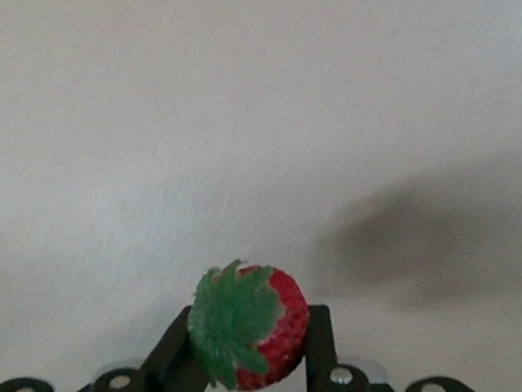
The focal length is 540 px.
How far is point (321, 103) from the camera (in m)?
0.186
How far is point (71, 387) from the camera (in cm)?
22.7
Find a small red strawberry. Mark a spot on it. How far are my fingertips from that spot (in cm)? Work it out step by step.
Where the fingertips would meet: pixel (253, 333), depth ≈ 16.4 cm
Small red strawberry: pixel (249, 315), depth ≈ 13.1 cm
Forward = object depth - fingertip depth = 13.1 - 16.4 = -3.3 cm
Right of the fingertips ≈ 0.1 cm
Down from the fingertips ≈ -1.6 cm
Total distance = sqrt(forward^2 + right^2 + down^2) = sqrt((-3.3)^2 + 0.1^2 + (-1.6)^2) = 3.7 cm
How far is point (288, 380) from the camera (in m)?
0.198
